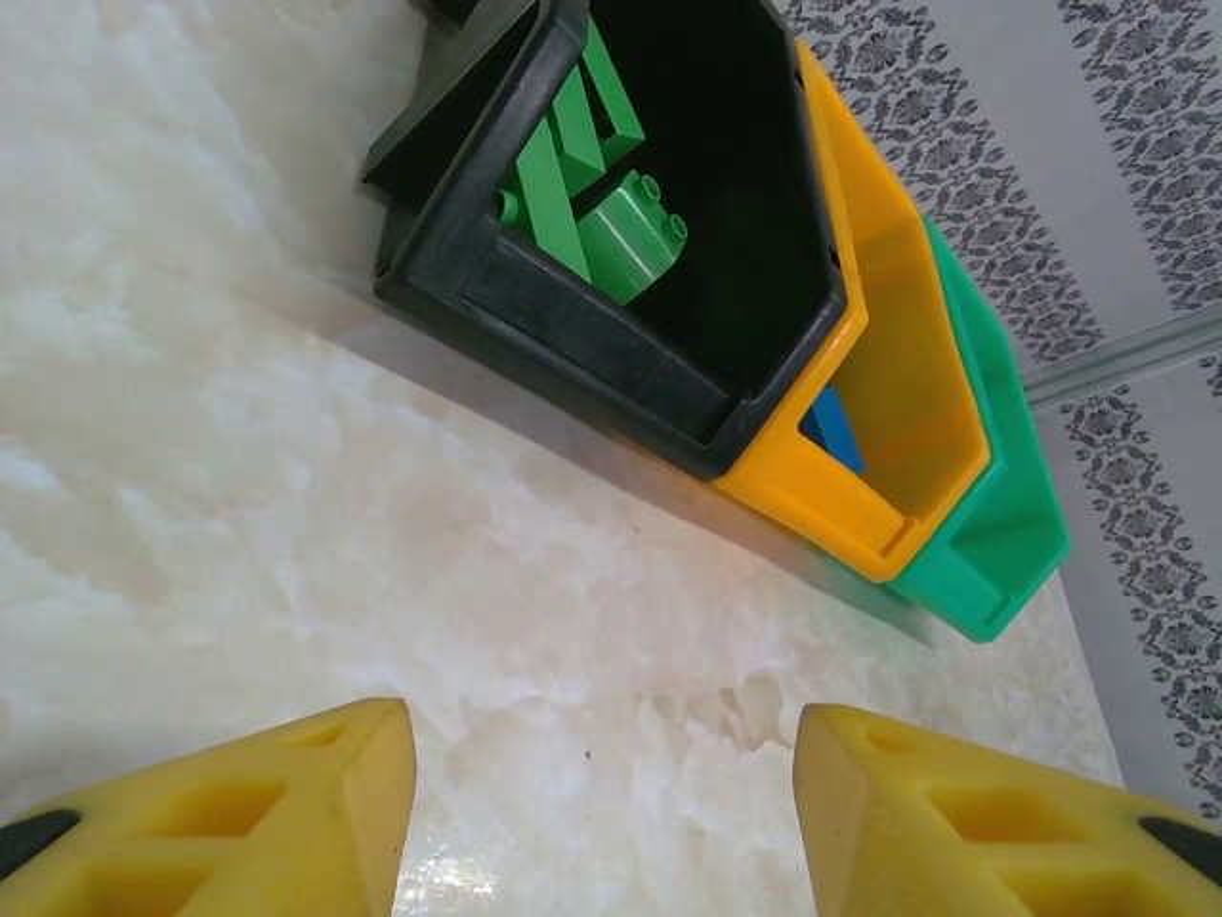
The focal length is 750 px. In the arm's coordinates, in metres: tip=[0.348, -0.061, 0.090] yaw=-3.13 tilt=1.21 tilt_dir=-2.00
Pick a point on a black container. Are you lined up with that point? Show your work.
Black container: at (684, 371)
Where the gripper would land if lowered straight down: (290, 796)
Gap right in the picture ≈ 0.064 m
Gap up in the picture ≈ 0.112 m
Picture right, in the arm's axes = (cos(yaw), sin(yaw)) = (cos(-3.13), sin(-3.13)) = (-1.000, -0.012)
Picture up, in the arm's axes = (-sin(yaw), cos(yaw)) = (0.012, -1.000)
Move = gap right × picture right + gap up × picture up = 0.064 × (-1.000, -0.012) + 0.112 × (0.012, -1.000) = (-0.063, -0.113) m
Target = tip + move = (0.348, -0.061) + (-0.063, -0.113) = (0.285, -0.174) m
Distance to move = √((-0.063)² + (-0.113)²) = 0.129 m
Lined up (within 0.02 m)? 0.129 ≥ 0.02, so no
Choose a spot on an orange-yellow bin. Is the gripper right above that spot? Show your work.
Orange-yellow bin: at (898, 373)
Where the gripper would land if lowered straight down: (290, 796)
Gap right in the picture ≈ 0.208 m
Gap up in the picture ≈ 0.190 m
Picture right, in the arm's axes = (cos(yaw), sin(yaw)) = (cos(-3.13), sin(-3.13)) = (-1.000, -0.012)
Picture up, in the arm's axes = (-sin(yaw), cos(yaw)) = (0.012, -1.000)
Move = gap right × picture right + gap up × picture up = 0.208 × (-1.000, -0.012) + 0.190 × (0.012, -1.000) = (-0.206, -0.192) m
Target = tip + move = (0.348, -0.061) + (-0.206, -0.192) = (0.142, -0.253) m
Distance to move = √((-0.206)² + (-0.192)²) = 0.282 m
Lined up (within 0.02 m)? 0.282 ≥ 0.02, so no
